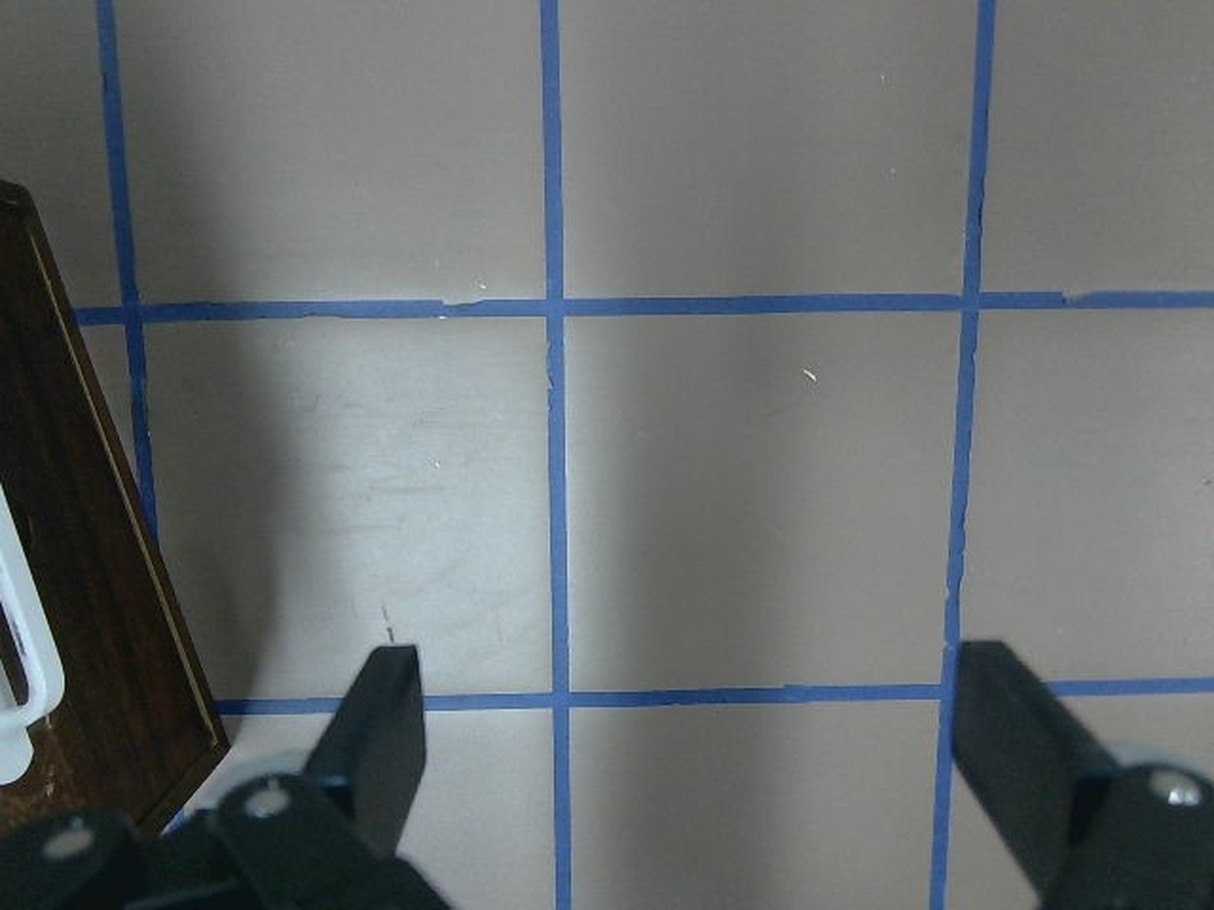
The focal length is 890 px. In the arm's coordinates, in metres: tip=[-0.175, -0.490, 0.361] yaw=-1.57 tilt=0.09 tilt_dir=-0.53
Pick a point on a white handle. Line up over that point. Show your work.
White handle: at (19, 596)
Spot straight below the gripper: (629, 439)
Offset right in the image ≈ -0.246 m
Offset up in the image ≈ -0.039 m
Image right, in the arm's axes = (cos(yaw), sin(yaw)) = (cos(-1.57), sin(-1.57)) = (0.001, -1.000)
Image up, in the arm's axes = (-sin(yaw), cos(yaw)) = (1.000, 0.001)
Move = offset right · image right + offset up · image up = -0.246 · (0.001, -1.000) + (-0.039) · (1.000, 0.001) = (-0.039, 0.246) m
Target = tip + move = (-0.175, -0.490) + (-0.039, 0.246) = (-0.214, -0.244) m
Distance to move = √((-0.039)² + 0.246²) = 0.249 m
Already lined up (within 0.02 m)? 0.249 ≥ 0.02, so no
